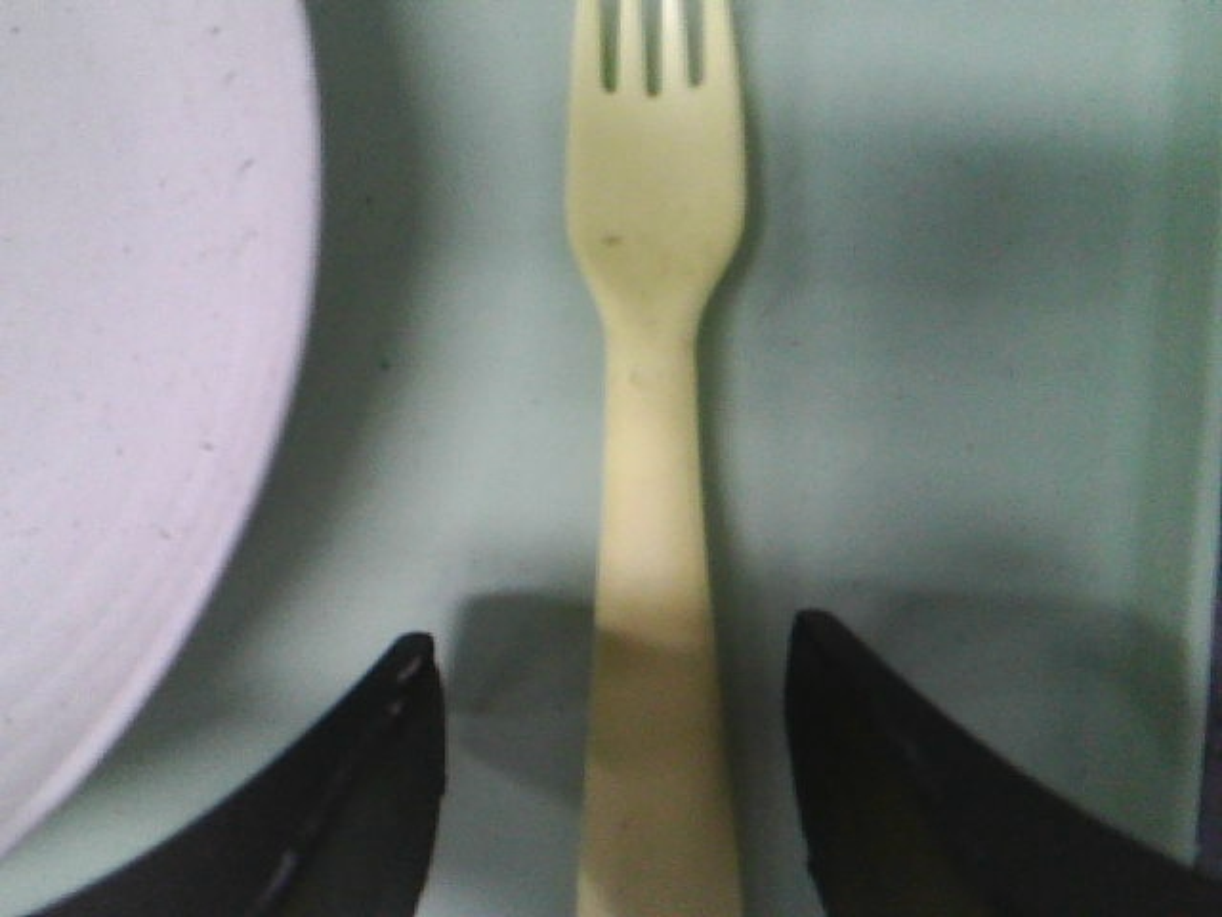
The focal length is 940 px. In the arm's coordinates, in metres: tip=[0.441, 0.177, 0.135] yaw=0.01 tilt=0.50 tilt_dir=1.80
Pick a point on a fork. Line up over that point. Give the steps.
Fork: pixel (657, 478)
Going straight down, the gripper lands at: (634, 687)
Offset right in the image ≈ 0.003 m
Offset up in the image ≈ 0.027 m
Image right, in the arm's axes = (cos(yaw), sin(yaw)) = (cos(0.01), sin(0.01)) = (1.000, 0.010)
Image up, in the arm's axes = (-sin(yaw), cos(yaw)) = (-0.010, 1.000)
Move = offset right × image right + offset up × image up = 0.003 × (1.000, 0.010) + 0.027 × (-0.010, 1.000) = (0.003, 0.027) m
Target = tip + move = (0.441, 0.177) + (0.003, 0.027) = (0.444, 0.204) m
Length of the move = √(0.003² + 0.027²) = 0.027 m
Lined up before moving (within 0.02 m)? 0.027 ≥ 0.02, so no
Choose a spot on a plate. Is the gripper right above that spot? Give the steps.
Plate: pixel (136, 362)
Going straight down, the gripper lands at: (634, 687)
Offset right in the image ≈ -0.072 m
Offset up in the image ≈ 0.046 m
Image right, in the arm's axes = (cos(yaw), sin(yaw)) = (cos(0.01), sin(0.01)) = (1.000, 0.010)
Image up, in the arm's axes = (-sin(yaw), cos(yaw)) = (-0.010, 1.000)
Move = offset right × image right + offset up × image up = -0.072 × (1.000, 0.010) + 0.046 × (-0.010, 1.000) = (-0.072, 0.045) m
Target = tip + move = (0.441, 0.177) + (-0.072, 0.045) = (0.369, 0.222) m
Length of the move = √((-0.072)² + 0.045²) = 0.085 m
Lined up (within 0.02 m)? 0.085 ≥ 0.02, so no
